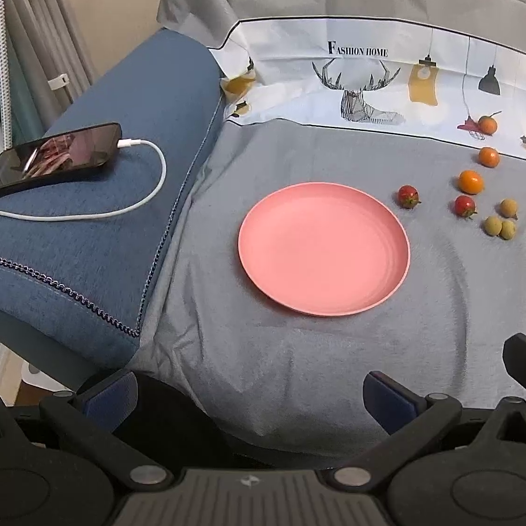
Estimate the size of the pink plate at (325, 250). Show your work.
True size: about 19.8 cm
Edges: (238, 249), (409, 249)
Size in the image = 409 - 238 = 171 px
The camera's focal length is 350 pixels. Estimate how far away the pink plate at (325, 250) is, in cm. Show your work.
Depth = focal length * true size / size in the image = 350 * 19.8 / 171 = 40.5 cm
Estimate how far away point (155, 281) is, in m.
0.376
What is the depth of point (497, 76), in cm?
50.8
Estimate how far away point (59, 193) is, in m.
0.280
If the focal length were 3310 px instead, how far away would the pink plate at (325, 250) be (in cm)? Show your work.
Depth = focal length * true size / size in the image = 3310 * 19.8 / 171 = 383.3 cm
